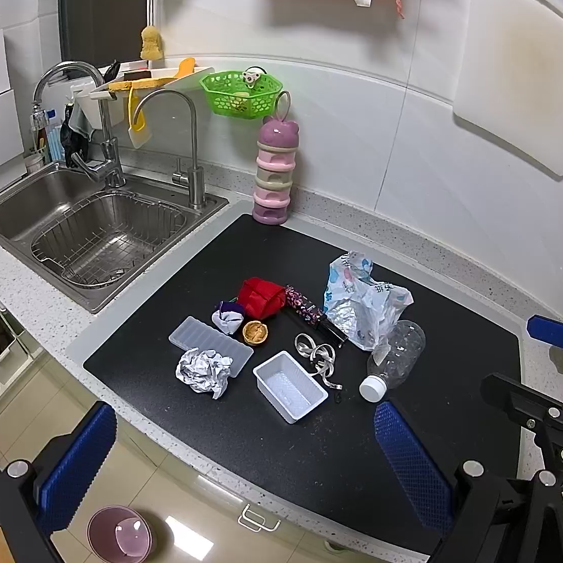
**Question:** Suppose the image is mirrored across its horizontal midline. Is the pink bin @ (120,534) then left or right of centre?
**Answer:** Left.

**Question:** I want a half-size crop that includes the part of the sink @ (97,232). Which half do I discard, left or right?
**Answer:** Right.

